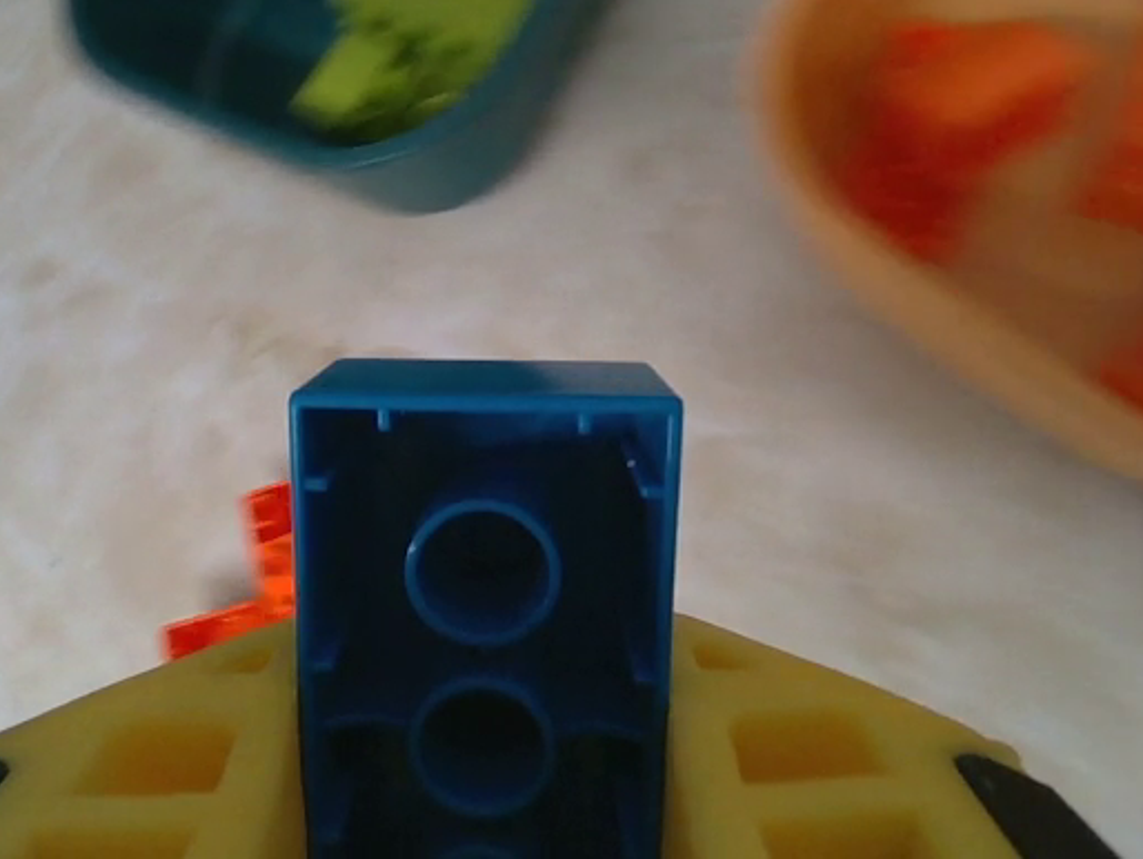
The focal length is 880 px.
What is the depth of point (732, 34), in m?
0.277
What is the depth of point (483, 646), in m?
0.075
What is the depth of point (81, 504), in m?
0.303
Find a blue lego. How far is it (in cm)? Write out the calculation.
Position in the image: (488, 504)
Endpoints: (299, 609), (670, 609)
Size in pixels = 670 - 299 = 371 px
True size ~ 3.1 cm
Distance from the camera = focal length * true size / size in pixels = 880 * 3.1 / 371 = 7.4 cm
